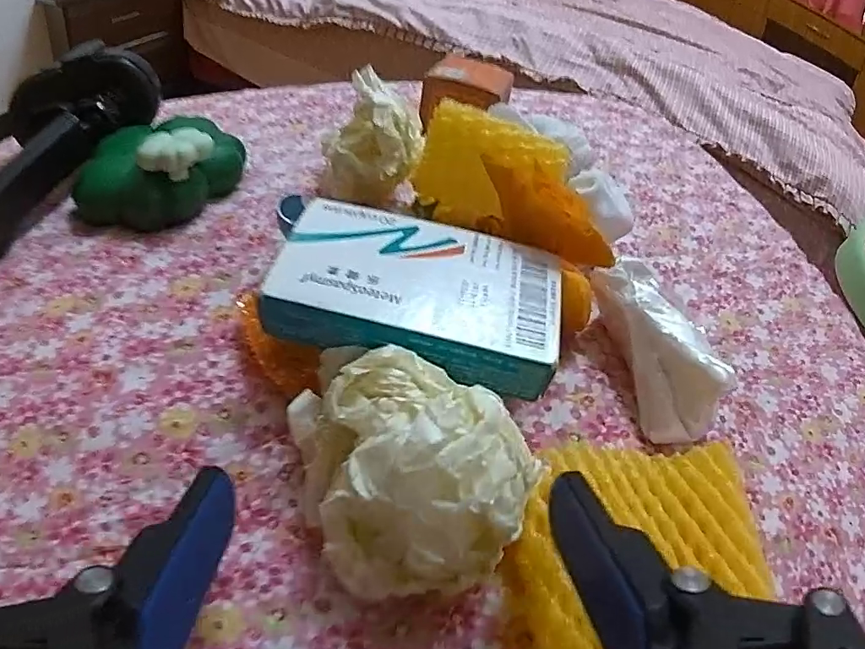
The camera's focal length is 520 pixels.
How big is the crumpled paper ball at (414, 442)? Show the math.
Actual size ≈ 6.1 cm
Endpoints: (399, 347), (440, 592)
Size in pixels = √((440 − 399)² + (592 − 347)²) = 248 px
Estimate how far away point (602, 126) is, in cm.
35.4
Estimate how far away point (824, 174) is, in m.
0.534
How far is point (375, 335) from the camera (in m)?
0.146
